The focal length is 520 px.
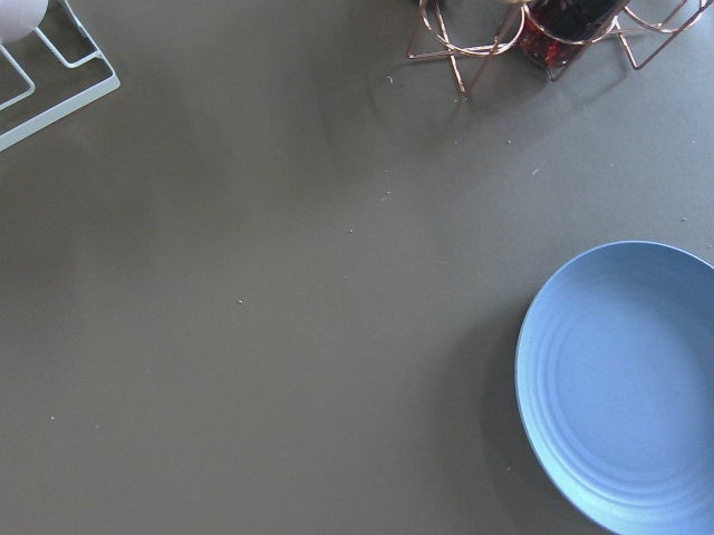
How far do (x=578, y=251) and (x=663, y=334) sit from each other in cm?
9.5

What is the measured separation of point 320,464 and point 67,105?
33.4 cm

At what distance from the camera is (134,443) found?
356 mm

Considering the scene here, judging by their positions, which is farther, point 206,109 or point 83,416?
point 206,109

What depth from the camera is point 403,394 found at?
38.9 centimetres

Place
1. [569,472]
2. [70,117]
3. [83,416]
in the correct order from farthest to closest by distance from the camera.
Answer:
[70,117] > [569,472] > [83,416]

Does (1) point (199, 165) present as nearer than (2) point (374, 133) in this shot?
Yes

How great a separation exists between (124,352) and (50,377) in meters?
0.050

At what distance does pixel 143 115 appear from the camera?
41.6cm

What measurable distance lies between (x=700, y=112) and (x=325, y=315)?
1.340 ft

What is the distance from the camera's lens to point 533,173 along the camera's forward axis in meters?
0.452

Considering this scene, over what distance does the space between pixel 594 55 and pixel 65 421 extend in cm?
54.1

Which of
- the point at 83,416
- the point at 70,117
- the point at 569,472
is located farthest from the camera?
the point at 70,117

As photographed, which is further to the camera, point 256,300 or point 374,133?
point 374,133

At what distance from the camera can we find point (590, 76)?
1.589 ft

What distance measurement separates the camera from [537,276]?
16.90 inches

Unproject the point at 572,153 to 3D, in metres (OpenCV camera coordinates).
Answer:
(0.192, -0.105, 0.462)

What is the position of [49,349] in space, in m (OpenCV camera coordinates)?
(-0.216, 0.055, 0.363)

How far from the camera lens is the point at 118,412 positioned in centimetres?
35.9

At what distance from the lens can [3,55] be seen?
410mm

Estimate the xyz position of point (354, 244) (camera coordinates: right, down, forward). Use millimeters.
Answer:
(-3, -21, 413)

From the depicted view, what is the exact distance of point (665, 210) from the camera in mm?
461

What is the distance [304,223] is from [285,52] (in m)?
0.156
